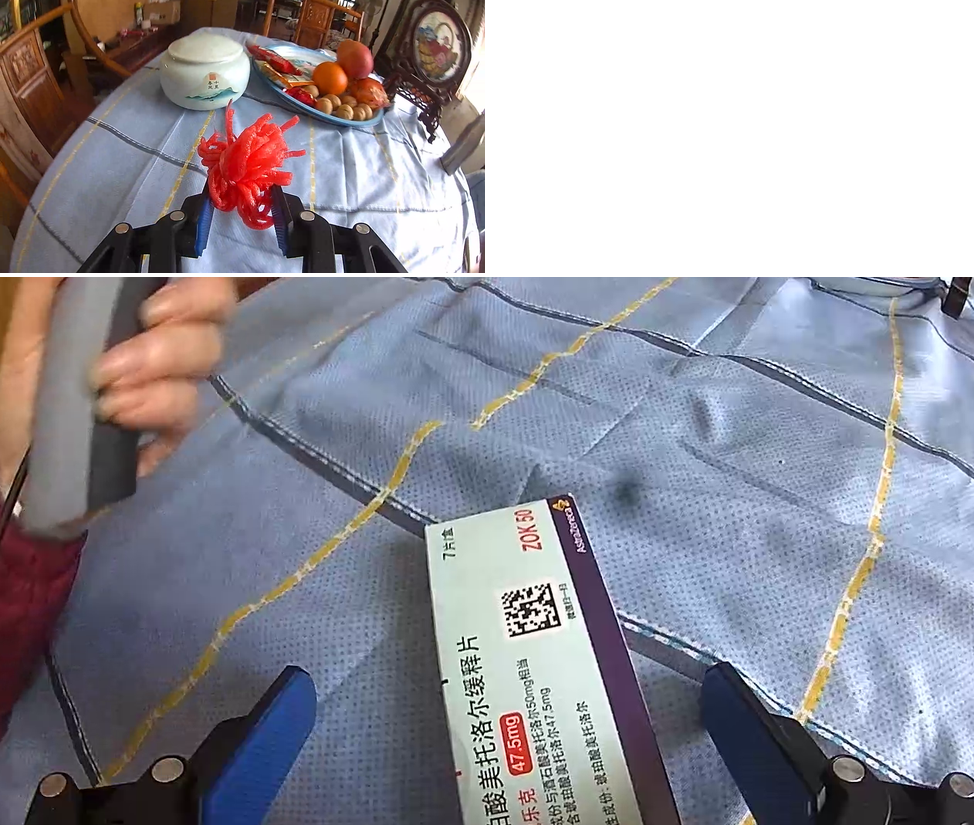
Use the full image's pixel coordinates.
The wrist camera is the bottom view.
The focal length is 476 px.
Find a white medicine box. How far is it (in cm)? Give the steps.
Position in the image: (546, 704)
Opposite edges: (447, 716), (636, 677)
Apparent size = sqrt((636 - 447)^2 + (716 - 677)^2) = 193 px
True size: about 4.3 cm
Distance = focal length * true size / apparent size = 476 * 4.3 / 193 = 10.6 cm
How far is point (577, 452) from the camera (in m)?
0.173
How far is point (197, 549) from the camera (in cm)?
16.9
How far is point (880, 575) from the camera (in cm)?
12.0
